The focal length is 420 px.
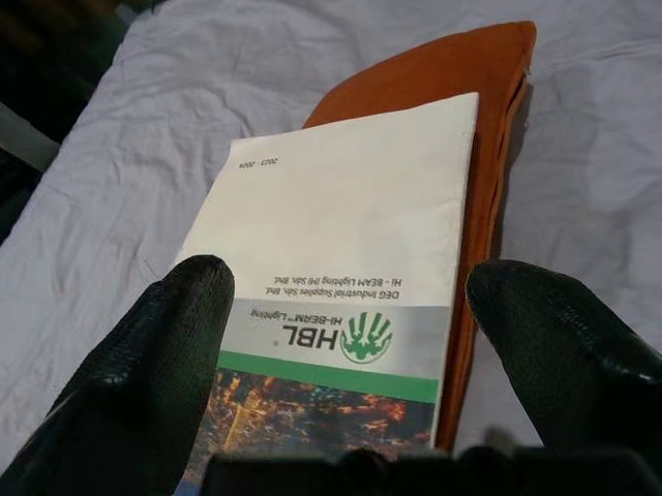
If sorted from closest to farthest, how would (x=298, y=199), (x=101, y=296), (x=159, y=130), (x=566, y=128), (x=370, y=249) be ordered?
(x=370, y=249) < (x=298, y=199) < (x=566, y=128) < (x=101, y=296) < (x=159, y=130)

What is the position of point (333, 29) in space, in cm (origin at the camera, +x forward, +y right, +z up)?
(61.2, 0.6, 31.7)

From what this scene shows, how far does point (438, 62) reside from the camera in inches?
12.76

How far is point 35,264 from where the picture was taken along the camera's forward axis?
68.7 centimetres

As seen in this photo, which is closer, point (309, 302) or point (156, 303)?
point (156, 303)

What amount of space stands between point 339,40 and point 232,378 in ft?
1.706

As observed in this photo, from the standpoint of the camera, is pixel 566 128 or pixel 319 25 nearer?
pixel 566 128

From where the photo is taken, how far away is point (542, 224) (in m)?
0.313

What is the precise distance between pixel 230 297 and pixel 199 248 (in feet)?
0.682

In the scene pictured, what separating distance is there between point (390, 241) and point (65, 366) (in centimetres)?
49.2

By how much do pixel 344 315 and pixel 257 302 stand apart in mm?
61

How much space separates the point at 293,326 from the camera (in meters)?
0.223

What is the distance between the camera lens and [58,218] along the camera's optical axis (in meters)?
0.732

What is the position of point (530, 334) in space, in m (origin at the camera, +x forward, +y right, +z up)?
(0.078, 0.038, -0.017)

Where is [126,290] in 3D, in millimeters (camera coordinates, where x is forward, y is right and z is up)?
(532, -259, -60)

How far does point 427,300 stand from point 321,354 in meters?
0.058

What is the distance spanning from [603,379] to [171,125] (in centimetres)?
74.3

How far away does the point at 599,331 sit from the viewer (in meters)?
0.066

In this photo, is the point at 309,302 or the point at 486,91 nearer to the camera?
the point at 309,302

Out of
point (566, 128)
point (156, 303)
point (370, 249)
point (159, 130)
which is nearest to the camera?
point (156, 303)

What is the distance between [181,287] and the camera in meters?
0.081

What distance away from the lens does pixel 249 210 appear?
0.296 m

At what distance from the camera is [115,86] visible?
919mm
